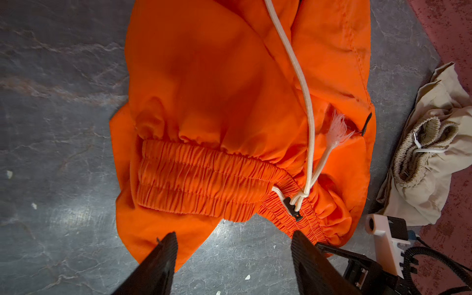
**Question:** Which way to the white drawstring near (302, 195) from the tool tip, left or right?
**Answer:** Relative to the end effector, the white drawstring near (302, 195) falls on the right.

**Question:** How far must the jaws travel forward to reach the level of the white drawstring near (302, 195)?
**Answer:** For the fingertips to be even with the white drawstring near (302, 195), the arm must advance 3.8 inches.

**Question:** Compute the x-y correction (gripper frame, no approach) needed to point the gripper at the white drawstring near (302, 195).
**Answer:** The alignment correction needed for the white drawstring near (302, 195) in the gripper's frame is 3.4 inches right and 2.2 inches down.

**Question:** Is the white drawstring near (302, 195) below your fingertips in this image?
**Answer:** No.

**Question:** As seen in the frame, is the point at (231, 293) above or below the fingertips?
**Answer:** In the frame, the point at (231, 293) is below the fingertips.

